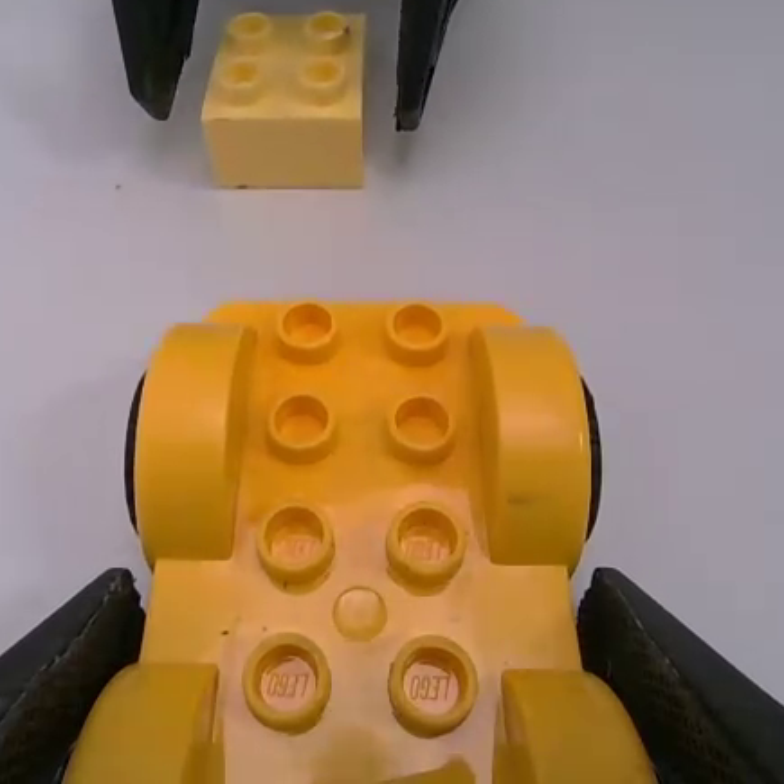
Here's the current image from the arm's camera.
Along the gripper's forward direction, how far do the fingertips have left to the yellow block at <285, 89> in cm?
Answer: 8.1 cm along the approach axis.
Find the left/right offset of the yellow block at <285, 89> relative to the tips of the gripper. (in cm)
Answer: Probably 1.3 cm left.
